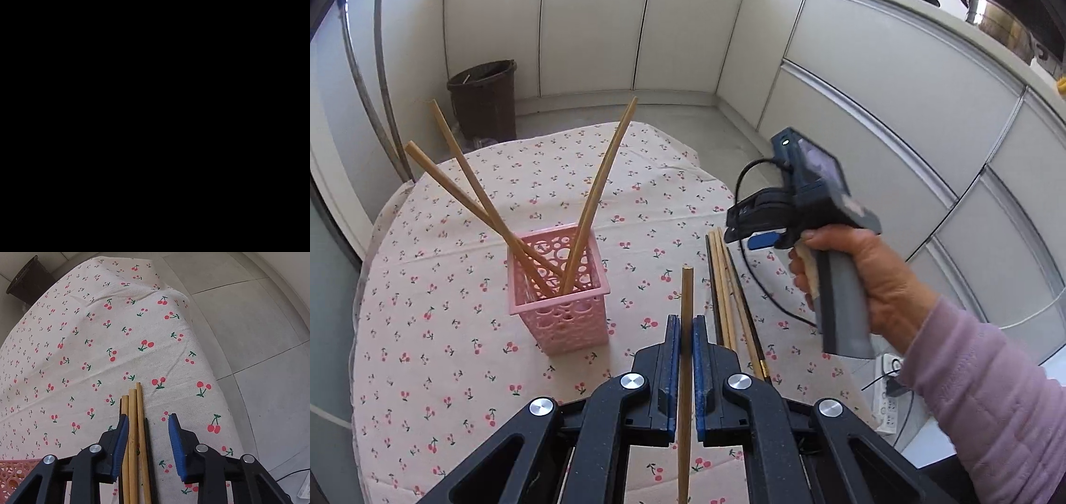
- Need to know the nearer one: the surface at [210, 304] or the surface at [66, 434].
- The surface at [66, 434]
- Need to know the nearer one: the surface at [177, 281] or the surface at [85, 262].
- The surface at [85, 262]
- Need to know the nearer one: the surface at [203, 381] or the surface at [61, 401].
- The surface at [203, 381]
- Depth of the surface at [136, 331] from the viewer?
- ~176 millimetres
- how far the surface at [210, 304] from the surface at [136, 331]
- ~388 millimetres
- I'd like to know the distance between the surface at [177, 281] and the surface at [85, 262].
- ~364 millimetres
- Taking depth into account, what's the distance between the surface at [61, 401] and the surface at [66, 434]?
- ~45 millimetres
